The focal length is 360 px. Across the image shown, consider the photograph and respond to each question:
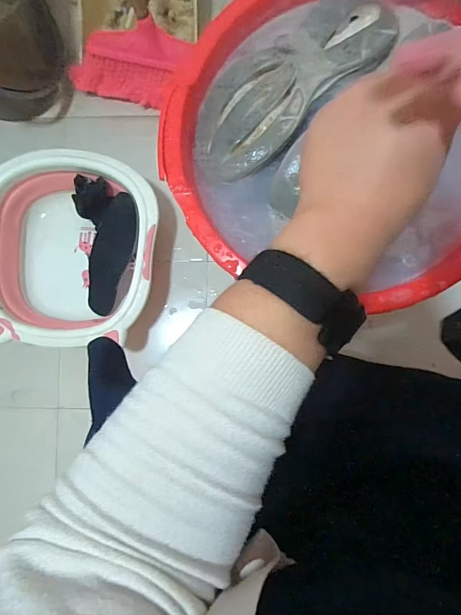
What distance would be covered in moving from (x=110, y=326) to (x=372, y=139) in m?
0.536

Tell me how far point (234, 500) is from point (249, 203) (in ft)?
1.017

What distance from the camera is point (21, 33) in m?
0.641

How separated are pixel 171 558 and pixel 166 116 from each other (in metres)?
0.381

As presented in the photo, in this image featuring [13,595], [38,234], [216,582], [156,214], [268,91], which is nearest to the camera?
[13,595]

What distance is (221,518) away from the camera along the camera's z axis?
0.185 m

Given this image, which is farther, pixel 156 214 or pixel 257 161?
pixel 156 214

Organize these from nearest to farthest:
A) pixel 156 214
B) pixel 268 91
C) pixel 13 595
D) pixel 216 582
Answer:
pixel 13 595
pixel 216 582
pixel 268 91
pixel 156 214

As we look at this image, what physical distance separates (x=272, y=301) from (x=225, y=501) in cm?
10.8

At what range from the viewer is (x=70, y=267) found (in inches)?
29.42

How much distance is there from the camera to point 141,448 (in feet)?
0.586

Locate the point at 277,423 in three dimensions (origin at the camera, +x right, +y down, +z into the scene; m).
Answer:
(0.026, 0.065, 0.199)

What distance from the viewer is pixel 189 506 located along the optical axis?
17.7cm

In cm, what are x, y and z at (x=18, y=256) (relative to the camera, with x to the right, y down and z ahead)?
(-40.8, -9.7, 70.0)

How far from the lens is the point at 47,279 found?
72.9cm

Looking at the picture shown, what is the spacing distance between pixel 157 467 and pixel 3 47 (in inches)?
30.65

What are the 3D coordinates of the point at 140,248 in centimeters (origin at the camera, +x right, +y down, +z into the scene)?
(-15.8, -10.2, 64.2)

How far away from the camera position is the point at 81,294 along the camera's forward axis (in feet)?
2.477

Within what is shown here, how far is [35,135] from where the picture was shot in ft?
2.541

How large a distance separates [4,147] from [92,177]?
278mm

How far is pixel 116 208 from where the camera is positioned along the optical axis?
0.681 m

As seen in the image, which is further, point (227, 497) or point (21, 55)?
point (21, 55)

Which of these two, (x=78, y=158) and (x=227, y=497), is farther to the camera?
(x=78, y=158)
